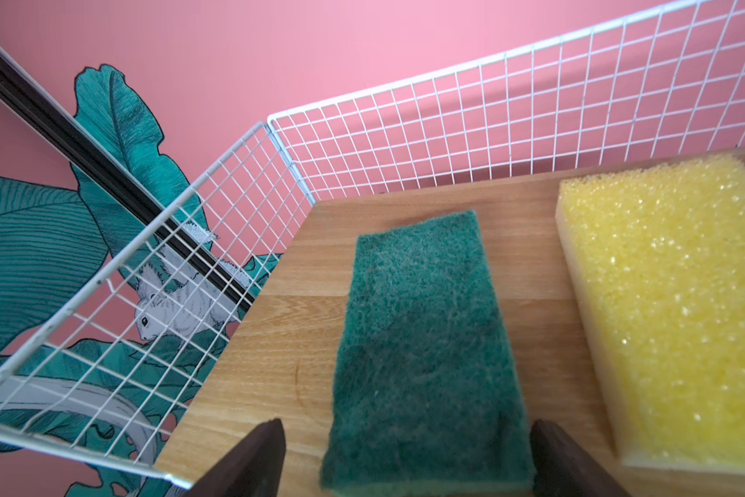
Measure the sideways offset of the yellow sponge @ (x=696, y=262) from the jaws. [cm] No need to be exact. Right: 10 centimetres
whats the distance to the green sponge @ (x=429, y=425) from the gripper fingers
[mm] Roughly 8 millimetres
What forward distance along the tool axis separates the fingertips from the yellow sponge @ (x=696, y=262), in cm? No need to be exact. Roughly 3 centimetres
